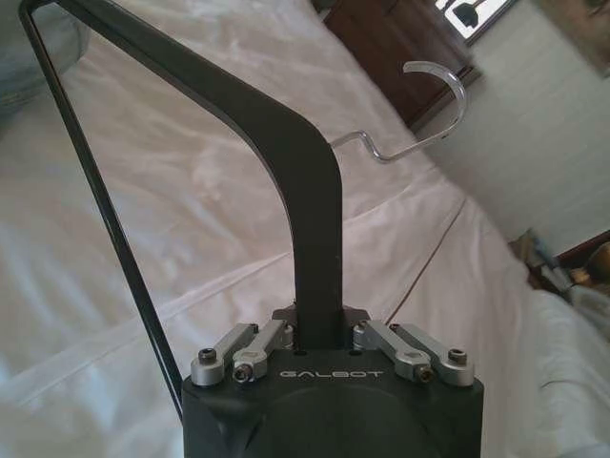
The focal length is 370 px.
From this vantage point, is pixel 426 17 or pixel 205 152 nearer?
pixel 205 152

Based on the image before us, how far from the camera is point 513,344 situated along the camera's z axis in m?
0.890

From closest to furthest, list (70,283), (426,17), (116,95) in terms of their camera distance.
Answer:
(70,283)
(116,95)
(426,17)

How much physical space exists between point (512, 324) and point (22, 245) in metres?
1.036

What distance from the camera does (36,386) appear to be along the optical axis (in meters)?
0.300

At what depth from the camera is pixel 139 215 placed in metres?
0.465

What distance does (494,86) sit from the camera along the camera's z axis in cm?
300.2

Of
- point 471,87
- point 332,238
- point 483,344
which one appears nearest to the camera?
point 332,238

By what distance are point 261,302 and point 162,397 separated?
157 millimetres

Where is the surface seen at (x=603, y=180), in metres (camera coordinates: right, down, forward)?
(2.307, -0.383, 2.809)

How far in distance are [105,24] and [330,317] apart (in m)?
0.221

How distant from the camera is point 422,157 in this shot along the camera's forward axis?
4.834 feet

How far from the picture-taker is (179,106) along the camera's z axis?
2.128 feet

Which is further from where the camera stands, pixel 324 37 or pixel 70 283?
pixel 324 37

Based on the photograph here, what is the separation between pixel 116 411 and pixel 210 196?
1.058ft

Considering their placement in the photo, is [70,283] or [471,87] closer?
[70,283]

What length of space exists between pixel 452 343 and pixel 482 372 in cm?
8.2

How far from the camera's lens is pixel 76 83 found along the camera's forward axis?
0.531m

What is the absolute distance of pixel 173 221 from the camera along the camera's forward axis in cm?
49.0

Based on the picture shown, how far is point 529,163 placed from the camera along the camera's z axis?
3.024m

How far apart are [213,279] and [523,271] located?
4.079 ft

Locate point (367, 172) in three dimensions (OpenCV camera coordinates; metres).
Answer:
(0.179, -0.158, 1.000)

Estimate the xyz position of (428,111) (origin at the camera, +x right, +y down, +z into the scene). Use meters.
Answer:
(0.995, -0.934, 2.890)
